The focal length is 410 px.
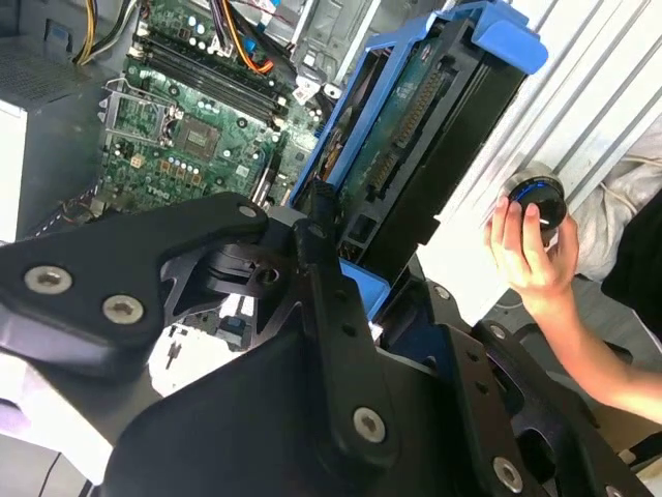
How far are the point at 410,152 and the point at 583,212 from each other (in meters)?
0.747

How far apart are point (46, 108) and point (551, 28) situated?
1.518 feet

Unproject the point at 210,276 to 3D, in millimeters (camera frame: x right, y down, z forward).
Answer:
(-31, 8, 106)

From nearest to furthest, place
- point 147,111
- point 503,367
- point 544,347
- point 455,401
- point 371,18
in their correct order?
point 455,401, point 503,367, point 371,18, point 147,111, point 544,347

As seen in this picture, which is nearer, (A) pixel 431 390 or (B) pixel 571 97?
(A) pixel 431 390

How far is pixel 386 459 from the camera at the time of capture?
0.060 m

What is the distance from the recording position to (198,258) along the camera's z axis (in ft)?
0.315

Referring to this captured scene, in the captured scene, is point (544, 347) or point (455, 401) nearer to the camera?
point (455, 401)

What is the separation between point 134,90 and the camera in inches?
16.30

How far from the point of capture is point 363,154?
0.142 metres

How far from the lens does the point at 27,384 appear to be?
6.3 centimetres

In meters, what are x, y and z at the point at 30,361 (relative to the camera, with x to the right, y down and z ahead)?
(-0.045, 0.018, 0.062)

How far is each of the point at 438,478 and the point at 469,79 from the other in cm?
9.4

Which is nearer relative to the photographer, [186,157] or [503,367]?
[503,367]

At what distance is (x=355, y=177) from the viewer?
14.0 cm

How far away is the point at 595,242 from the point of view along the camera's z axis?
0.740m

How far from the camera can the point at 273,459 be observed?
0.061 metres

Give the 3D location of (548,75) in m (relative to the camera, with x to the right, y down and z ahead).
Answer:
(0.230, -0.179, 0.425)

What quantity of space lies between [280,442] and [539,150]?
1.628 ft

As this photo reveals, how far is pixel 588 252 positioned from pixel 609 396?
256mm

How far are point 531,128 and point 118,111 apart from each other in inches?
17.51

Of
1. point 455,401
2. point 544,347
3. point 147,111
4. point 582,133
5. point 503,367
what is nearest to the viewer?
point 455,401

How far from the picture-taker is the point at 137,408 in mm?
64
